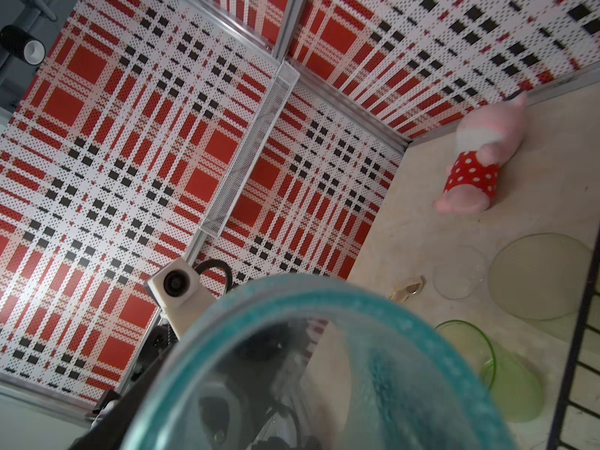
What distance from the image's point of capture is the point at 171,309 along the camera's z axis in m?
0.208

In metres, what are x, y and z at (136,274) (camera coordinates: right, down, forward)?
(-0.439, 0.124, 0.644)

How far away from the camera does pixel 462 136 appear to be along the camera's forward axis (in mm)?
458

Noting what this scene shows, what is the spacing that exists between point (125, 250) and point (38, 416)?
17.57 inches

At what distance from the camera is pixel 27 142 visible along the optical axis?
22.26 inches

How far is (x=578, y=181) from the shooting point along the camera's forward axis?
1.164 ft

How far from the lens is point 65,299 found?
601 mm

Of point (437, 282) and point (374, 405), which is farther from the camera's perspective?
point (437, 282)

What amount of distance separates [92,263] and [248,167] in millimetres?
469

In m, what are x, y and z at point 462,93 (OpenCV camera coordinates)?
(0.362, -0.277, 0.592)

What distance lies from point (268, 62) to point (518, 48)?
1.815 ft

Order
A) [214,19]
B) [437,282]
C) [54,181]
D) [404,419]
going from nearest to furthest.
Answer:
[404,419] < [437,282] < [54,181] < [214,19]

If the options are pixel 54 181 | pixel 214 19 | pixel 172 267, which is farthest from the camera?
pixel 214 19

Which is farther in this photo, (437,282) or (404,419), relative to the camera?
(437,282)

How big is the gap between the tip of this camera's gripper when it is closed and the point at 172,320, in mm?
152

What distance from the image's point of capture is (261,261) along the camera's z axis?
0.742m

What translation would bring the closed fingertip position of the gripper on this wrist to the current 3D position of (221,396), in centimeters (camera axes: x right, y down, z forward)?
(-1.6, 0.0, -1.9)

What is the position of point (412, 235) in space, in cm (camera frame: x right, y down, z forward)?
(24.8, 2.1, 58.3)

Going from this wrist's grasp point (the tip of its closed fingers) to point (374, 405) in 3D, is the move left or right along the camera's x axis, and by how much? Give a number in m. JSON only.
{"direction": "right", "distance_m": 0.032}

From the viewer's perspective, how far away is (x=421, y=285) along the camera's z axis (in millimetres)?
495

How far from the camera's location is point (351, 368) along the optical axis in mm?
85

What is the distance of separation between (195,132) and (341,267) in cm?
57.2

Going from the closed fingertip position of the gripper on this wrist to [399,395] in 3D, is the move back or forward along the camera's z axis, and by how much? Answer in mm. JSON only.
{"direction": "back", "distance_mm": 23}

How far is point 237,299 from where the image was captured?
6.6 cm

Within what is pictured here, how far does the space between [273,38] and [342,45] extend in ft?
0.667

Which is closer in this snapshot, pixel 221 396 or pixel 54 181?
pixel 221 396
